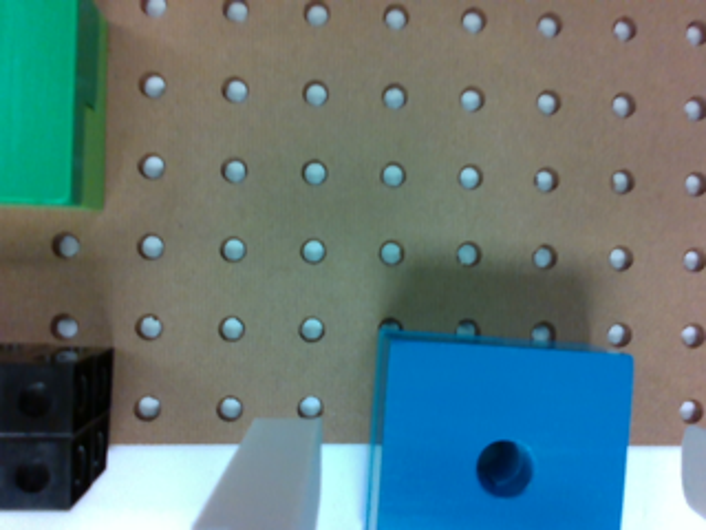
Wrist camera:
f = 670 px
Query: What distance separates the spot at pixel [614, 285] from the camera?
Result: roughly 225 mm
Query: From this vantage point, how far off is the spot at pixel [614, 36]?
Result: roughly 225 mm
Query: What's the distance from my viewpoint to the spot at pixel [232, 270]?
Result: roughly 215 mm
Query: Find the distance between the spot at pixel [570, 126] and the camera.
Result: roughly 224 mm
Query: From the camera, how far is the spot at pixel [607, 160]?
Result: roughly 225 mm
